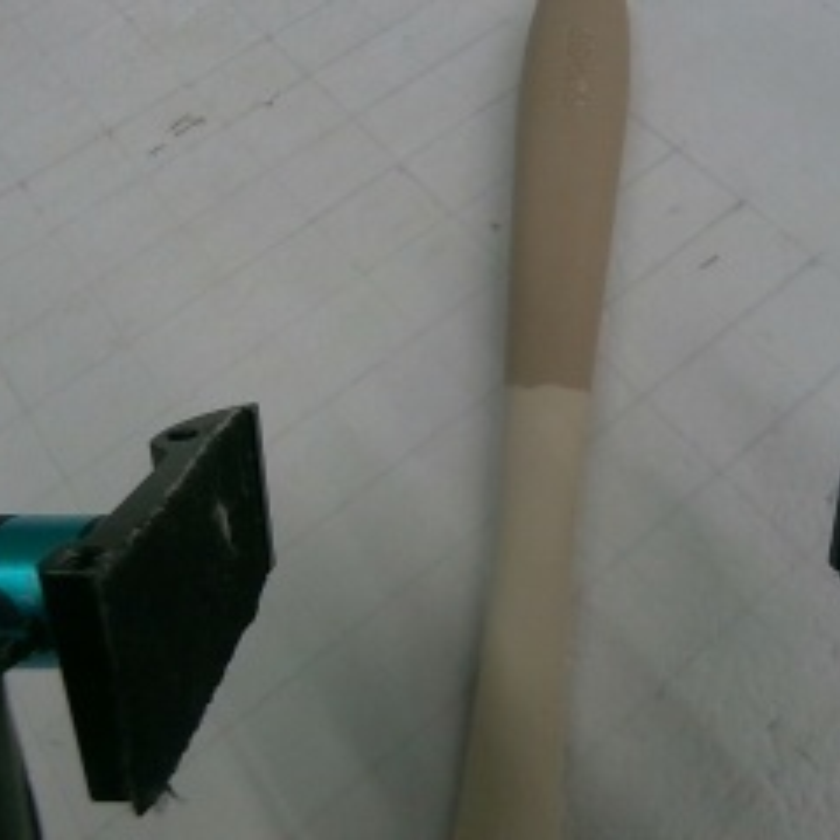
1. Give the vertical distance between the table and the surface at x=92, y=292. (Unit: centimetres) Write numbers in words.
Zero centimetres
